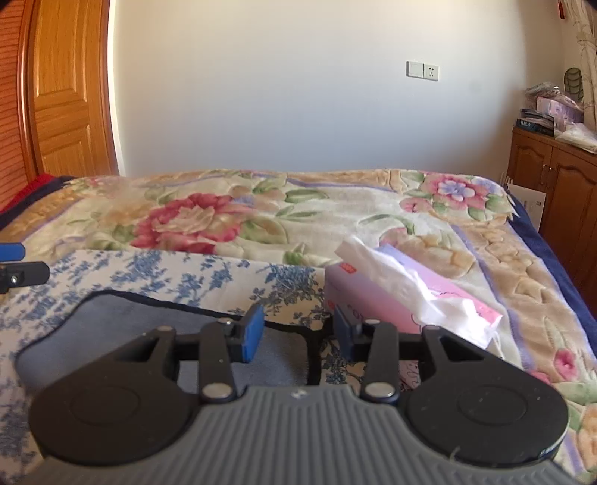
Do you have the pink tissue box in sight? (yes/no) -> yes
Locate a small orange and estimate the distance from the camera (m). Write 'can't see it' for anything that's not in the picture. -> can't see it
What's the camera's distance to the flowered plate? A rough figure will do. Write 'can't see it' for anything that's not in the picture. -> can't see it
